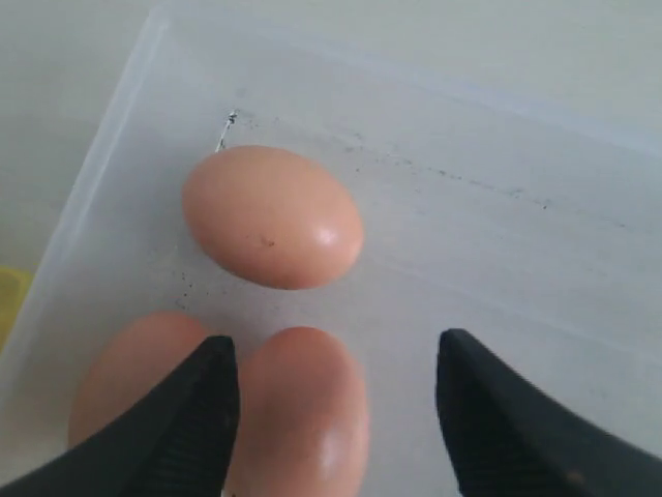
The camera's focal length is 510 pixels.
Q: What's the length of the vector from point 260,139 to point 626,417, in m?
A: 0.161
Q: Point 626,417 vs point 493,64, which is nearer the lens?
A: point 626,417
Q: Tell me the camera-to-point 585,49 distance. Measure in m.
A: 0.196
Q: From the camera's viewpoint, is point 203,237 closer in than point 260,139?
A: yes
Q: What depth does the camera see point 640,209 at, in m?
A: 0.183
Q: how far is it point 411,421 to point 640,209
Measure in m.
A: 0.110
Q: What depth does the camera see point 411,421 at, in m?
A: 0.176
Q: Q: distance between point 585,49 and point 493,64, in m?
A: 0.035
